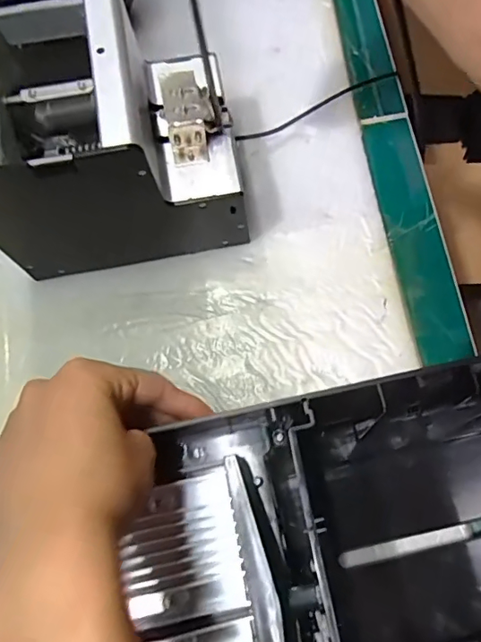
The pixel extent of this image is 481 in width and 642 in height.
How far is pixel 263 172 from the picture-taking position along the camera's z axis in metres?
0.462

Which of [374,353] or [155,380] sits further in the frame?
[374,353]

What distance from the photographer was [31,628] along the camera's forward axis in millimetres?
165

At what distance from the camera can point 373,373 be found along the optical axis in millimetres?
392

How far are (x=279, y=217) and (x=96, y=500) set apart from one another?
12.20 inches

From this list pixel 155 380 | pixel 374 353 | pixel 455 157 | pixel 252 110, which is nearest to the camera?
pixel 155 380

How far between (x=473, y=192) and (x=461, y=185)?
23 millimetres

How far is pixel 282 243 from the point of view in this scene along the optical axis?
43.8 cm

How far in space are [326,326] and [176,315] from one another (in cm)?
12.2

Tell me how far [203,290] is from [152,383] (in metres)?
0.176

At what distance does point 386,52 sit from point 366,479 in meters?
0.395

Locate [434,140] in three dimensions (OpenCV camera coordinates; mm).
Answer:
(315, -282, 810)

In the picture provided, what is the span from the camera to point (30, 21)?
14.46 inches

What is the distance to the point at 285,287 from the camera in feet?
1.392

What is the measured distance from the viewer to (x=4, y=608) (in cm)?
16.9

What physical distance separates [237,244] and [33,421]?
0.833 ft

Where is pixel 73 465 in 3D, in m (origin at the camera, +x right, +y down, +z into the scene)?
(-0.061, 0.056, 0.197)

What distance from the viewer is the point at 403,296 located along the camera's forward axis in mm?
411

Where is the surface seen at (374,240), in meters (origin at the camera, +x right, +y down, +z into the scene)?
(0.117, -0.065, 0.429)

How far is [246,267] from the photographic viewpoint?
434mm

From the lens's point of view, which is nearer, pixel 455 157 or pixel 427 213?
pixel 427 213

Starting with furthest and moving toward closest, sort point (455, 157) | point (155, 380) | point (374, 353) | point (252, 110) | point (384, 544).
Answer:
point (455, 157)
point (252, 110)
point (374, 353)
point (384, 544)
point (155, 380)

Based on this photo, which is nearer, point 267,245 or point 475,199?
point 267,245
